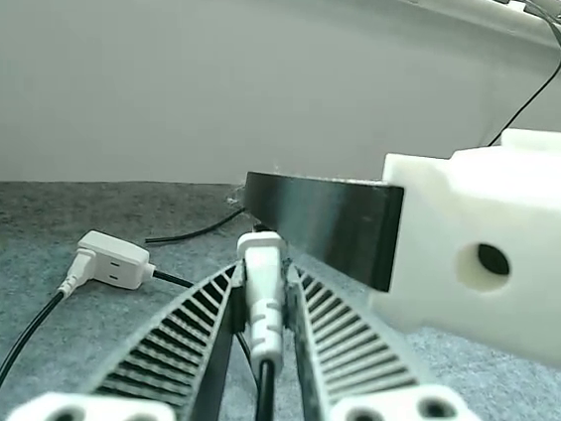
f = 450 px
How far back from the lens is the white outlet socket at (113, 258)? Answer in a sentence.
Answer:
The depth of the white outlet socket at (113, 258) is 35.7 centimeters.
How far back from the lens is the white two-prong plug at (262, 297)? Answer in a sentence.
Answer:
The depth of the white two-prong plug at (262, 297) is 12.2 centimeters.
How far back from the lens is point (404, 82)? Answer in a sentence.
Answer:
The depth of point (404, 82) is 55.9 centimeters.
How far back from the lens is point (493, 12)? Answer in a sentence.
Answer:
The depth of point (493, 12) is 54.0 centimeters.
